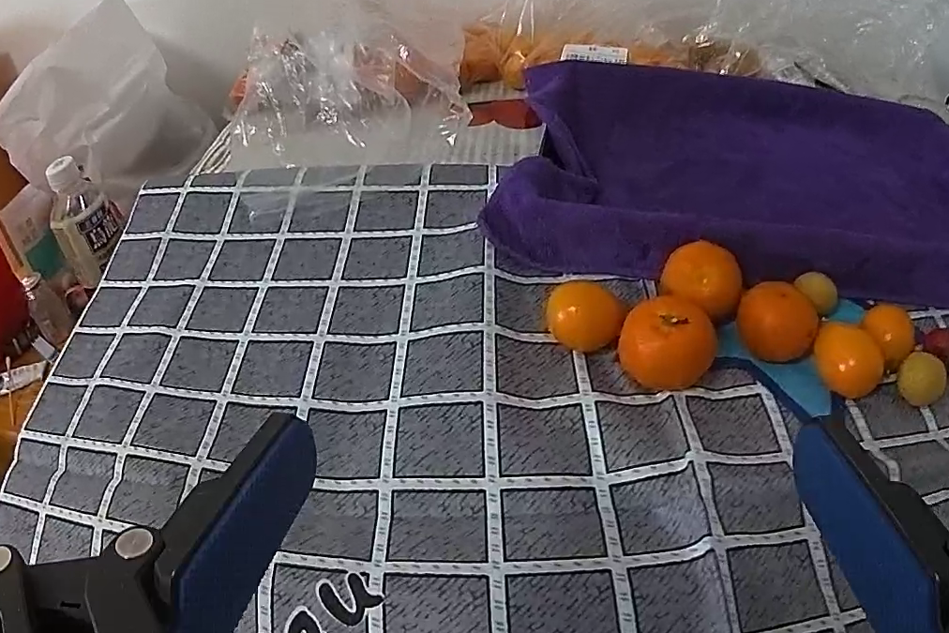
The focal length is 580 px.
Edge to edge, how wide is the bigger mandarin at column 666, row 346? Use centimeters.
4.1 centimeters
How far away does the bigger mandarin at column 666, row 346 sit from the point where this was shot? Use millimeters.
231 millimeters
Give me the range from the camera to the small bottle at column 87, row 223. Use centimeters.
35.5 centimeters
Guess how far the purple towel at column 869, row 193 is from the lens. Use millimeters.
362 millimeters
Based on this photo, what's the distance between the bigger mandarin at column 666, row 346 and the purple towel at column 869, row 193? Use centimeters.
23.3 centimeters
